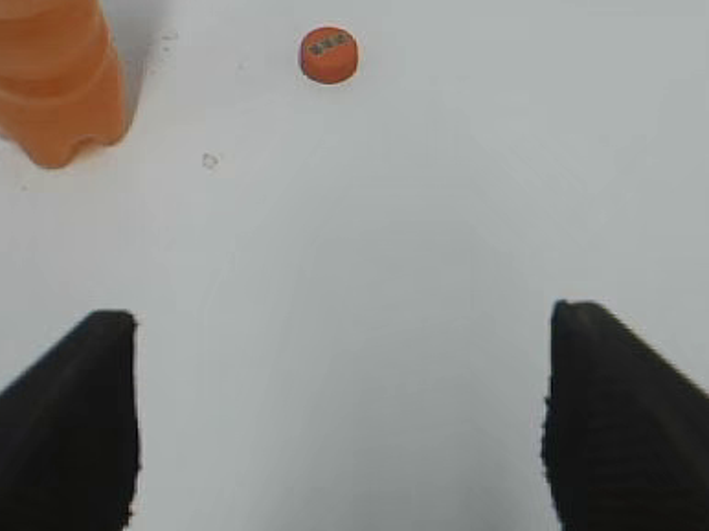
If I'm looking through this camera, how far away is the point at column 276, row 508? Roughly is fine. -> 328 mm
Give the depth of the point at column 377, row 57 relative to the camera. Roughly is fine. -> 444 mm
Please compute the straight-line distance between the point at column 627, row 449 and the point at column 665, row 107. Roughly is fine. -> 371 mm
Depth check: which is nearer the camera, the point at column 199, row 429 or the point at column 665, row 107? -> the point at column 199, row 429
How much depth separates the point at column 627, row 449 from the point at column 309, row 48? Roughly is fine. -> 329 mm
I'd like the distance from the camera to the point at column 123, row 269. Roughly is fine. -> 376 mm
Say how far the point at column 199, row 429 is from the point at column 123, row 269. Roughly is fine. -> 78 mm
